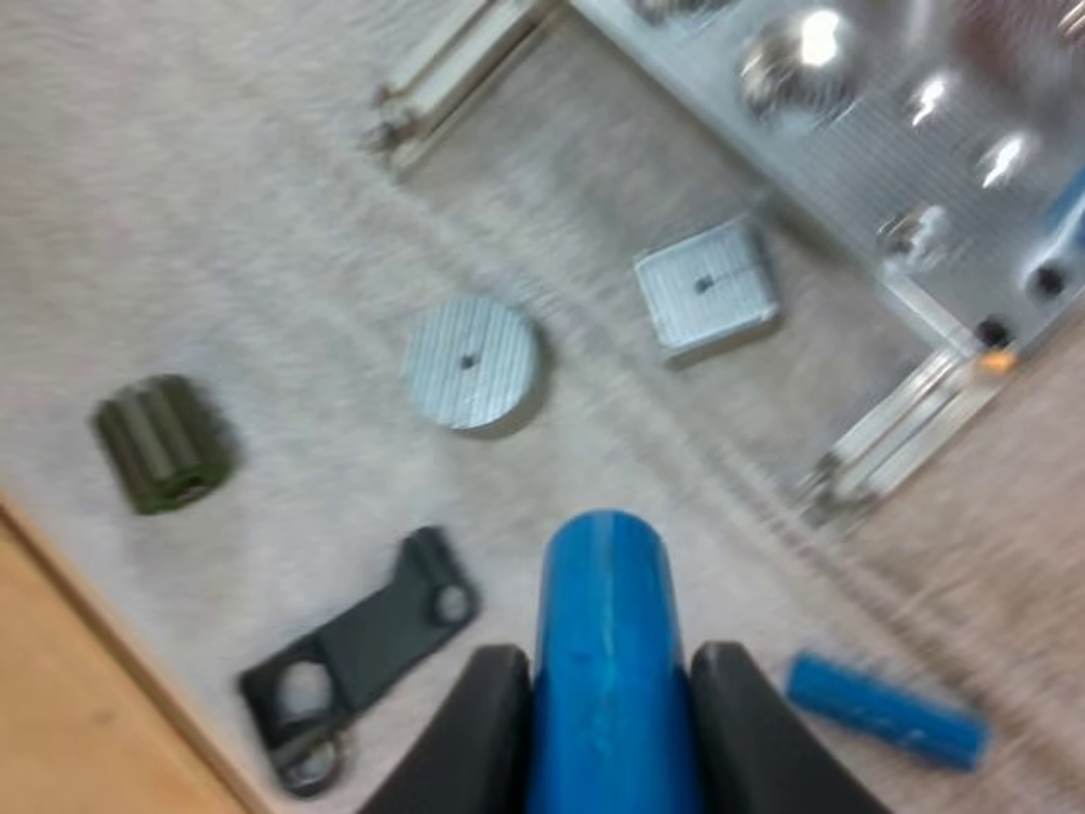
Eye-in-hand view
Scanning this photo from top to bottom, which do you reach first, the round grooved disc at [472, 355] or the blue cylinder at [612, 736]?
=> The round grooved disc.
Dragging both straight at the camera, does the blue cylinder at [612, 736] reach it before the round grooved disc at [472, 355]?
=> Yes.
